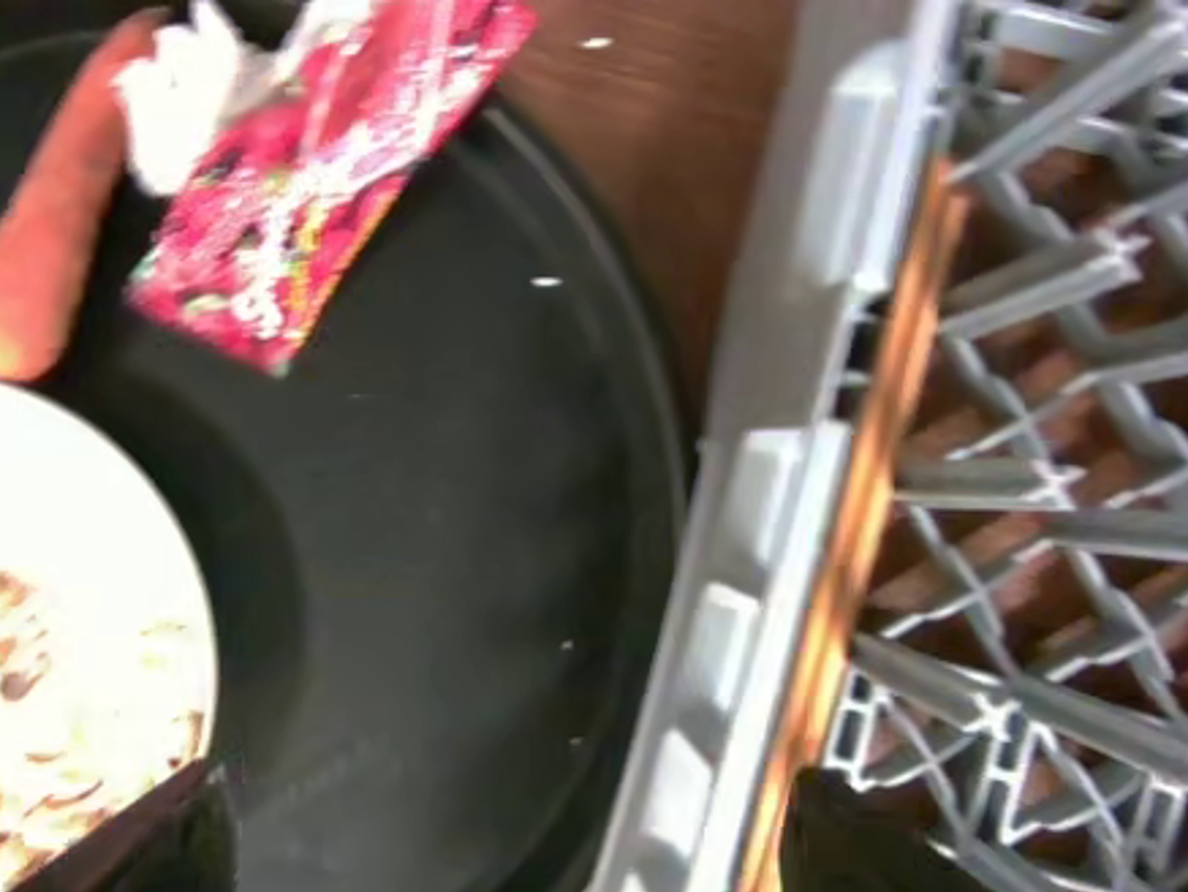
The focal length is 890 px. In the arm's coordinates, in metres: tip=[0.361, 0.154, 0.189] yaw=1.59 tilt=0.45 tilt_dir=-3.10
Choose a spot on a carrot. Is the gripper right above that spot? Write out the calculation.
Carrot: pixel (17, 308)
Spot straight below the gripper: (505, 602)
Offset right in the image ≈ -0.148 m
Offset up in the image ≈ 0.091 m
Image right, in the arm's axes = (cos(yaw), sin(yaw)) = (cos(1.59), sin(1.59)) = (-0.019, 1.000)
Image up, in the arm's axes = (-sin(yaw), cos(yaw)) = (-1.000, -0.019)
Move = offset right × image right + offset up × image up = -0.148 × (-0.019, 1.000) + 0.091 × (-1.000, -0.019) = (-0.088, -0.150) m
New position = tip + move = (0.361, 0.154) + (-0.088, -0.150) = (0.273, 0.004) m
Length of the move = √((-0.088)² + (-0.150)²) = 0.174 m
Lined up (within 0.02 m)? 0.174 ≥ 0.02, so no
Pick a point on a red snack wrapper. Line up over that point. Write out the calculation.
Red snack wrapper: pixel (294, 189)
Spot straight below the gripper: (505, 602)
Offset right in the image ≈ -0.062 m
Offset up in the image ≈ 0.125 m
Image right, in the arm's axes = (cos(yaw), sin(yaw)) = (cos(1.59), sin(1.59)) = (-0.019, 1.000)
Image up, in the arm's axes = (-sin(yaw), cos(yaw)) = (-1.000, -0.019)
Move = offset right × image right + offset up × image up = -0.062 × (-0.019, 1.000) + 0.125 × (-1.000, -0.019) = (-0.124, -0.064) m
New position = tip + move = (0.361, 0.154) + (-0.124, -0.064) = (0.237, 0.090) m
Length of the move = √((-0.124)² + (-0.064)²) = 0.140 m
Lined up already (within 0.02 m)? 0.140 ≥ 0.02, so no
